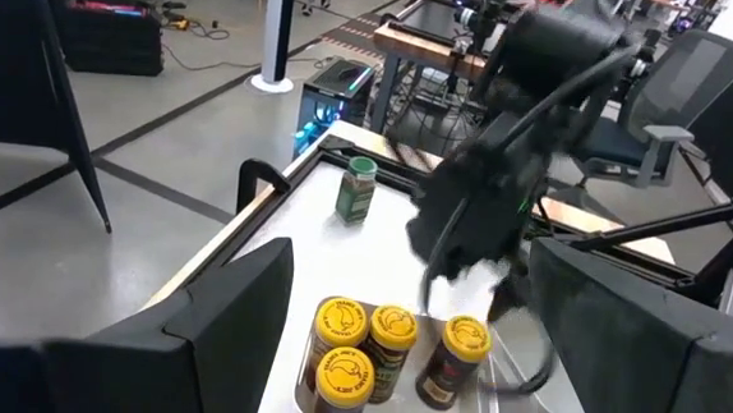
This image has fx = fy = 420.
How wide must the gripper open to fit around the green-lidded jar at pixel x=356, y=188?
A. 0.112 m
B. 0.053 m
B
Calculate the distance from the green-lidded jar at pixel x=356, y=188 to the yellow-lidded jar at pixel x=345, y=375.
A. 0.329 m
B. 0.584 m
A
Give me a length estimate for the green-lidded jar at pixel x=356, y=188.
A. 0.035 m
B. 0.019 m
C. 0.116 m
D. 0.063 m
C
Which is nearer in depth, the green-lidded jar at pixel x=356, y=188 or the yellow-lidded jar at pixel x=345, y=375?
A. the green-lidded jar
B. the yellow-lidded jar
B
